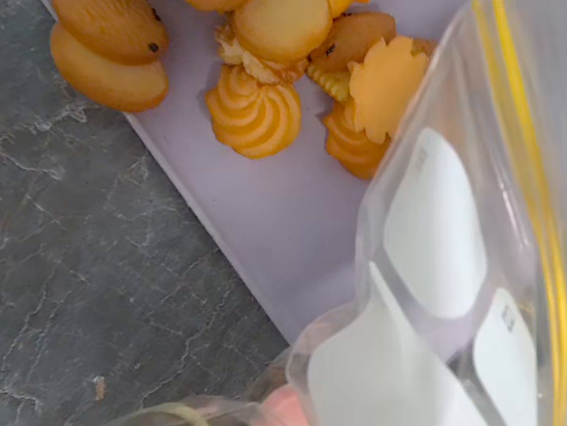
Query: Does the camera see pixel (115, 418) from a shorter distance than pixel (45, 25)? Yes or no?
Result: yes
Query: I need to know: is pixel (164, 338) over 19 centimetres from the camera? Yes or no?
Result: yes
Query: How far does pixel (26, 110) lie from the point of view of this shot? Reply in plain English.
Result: Pixel (26, 110) has a depth from the camera of 27 centimetres.
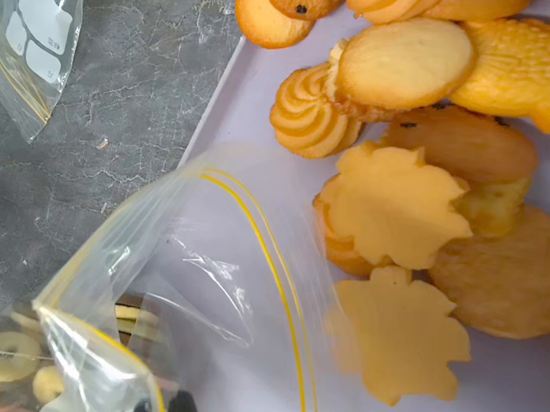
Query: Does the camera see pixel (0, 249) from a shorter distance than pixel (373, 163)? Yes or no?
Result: no
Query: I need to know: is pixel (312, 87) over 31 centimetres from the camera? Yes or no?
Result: no
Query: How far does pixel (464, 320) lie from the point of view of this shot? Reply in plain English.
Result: Pixel (464, 320) has a depth from the camera of 16 centimetres.
